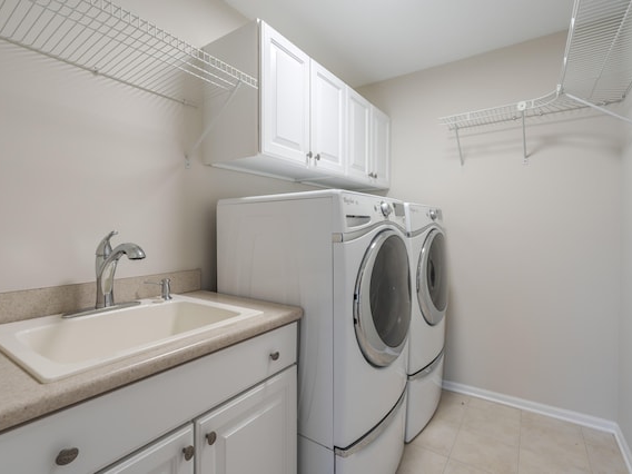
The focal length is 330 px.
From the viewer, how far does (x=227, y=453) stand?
1015mm

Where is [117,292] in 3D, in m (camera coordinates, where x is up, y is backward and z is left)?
(-0.23, -1.36, 0.83)

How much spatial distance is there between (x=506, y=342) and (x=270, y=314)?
6.34ft

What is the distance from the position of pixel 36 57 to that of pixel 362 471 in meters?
1.98

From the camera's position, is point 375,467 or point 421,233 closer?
point 375,467

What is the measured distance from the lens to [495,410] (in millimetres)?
2277

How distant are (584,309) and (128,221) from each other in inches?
105

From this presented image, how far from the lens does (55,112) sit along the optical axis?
119 cm

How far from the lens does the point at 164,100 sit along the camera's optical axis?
156 centimetres

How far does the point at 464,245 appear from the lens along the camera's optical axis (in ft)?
8.22

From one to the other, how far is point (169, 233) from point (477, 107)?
2272 millimetres

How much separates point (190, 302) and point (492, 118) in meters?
2.31

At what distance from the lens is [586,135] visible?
2113 mm

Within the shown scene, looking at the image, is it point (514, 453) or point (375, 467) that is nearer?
point (375, 467)

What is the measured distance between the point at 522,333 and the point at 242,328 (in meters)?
2.11

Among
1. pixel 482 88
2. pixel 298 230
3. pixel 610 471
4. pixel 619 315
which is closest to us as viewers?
pixel 298 230

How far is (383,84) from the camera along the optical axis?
283cm

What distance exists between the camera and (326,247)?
1.31 m

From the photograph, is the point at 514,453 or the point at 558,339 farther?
the point at 558,339

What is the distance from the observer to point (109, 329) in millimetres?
1225

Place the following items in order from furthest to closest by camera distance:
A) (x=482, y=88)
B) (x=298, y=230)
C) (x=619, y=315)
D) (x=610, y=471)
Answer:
(x=482, y=88) → (x=619, y=315) → (x=610, y=471) → (x=298, y=230)

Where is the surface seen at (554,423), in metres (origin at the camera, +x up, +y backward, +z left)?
(-1.18, -2.13, -1.51)

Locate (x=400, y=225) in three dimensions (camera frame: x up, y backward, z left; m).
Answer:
(0.06, -1.71, -0.43)
